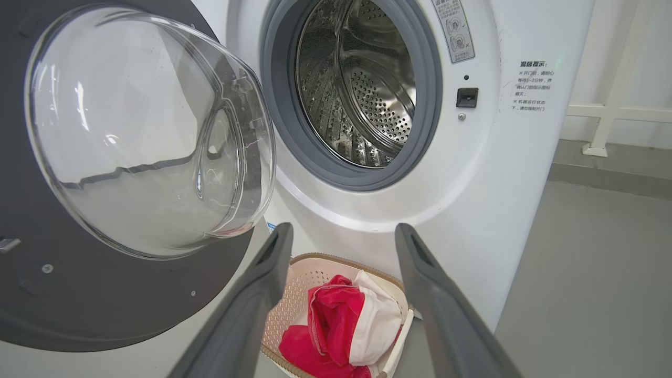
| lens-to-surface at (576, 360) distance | 463 mm |
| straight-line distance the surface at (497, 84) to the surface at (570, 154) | 1011 mm |
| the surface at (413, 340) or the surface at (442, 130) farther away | the surface at (413, 340) |
